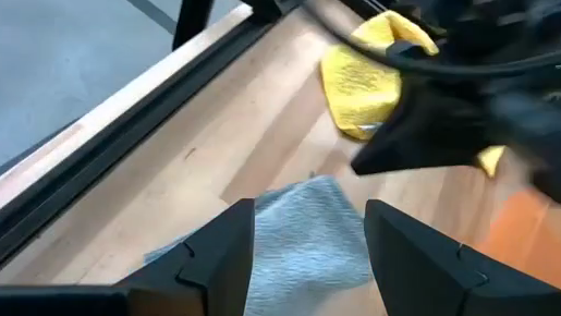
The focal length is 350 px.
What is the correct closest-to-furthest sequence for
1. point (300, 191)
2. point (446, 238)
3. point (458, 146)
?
point (446, 238)
point (458, 146)
point (300, 191)

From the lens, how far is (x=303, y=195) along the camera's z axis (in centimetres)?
27.5

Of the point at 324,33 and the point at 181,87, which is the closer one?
the point at 181,87

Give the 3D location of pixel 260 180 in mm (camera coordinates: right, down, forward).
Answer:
(-15, 17, 274)

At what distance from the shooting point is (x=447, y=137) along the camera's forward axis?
0.789ft

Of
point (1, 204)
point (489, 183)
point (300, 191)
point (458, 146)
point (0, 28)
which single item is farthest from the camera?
point (0, 28)

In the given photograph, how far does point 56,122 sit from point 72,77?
0.596ft

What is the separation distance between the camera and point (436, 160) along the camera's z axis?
9.84 inches

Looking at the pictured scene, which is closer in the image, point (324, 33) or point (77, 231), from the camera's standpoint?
point (77, 231)

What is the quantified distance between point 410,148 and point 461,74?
0.06m

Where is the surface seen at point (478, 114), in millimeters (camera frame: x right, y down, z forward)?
(128, -28, 225)

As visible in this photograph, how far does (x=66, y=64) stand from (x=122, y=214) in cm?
120.9

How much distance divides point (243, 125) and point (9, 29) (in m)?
1.31

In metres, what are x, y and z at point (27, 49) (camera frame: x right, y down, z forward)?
(-0.841, -0.361, 1.169)

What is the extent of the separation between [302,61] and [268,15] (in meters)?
0.06

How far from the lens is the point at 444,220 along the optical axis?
0.33 metres

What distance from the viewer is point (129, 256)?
214mm

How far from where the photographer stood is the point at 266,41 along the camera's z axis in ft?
1.14

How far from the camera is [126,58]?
1298 mm

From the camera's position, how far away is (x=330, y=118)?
0.33 m

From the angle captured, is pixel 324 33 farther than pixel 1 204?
Yes

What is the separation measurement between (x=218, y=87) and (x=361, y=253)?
179 millimetres

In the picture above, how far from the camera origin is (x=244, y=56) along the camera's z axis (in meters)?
0.33
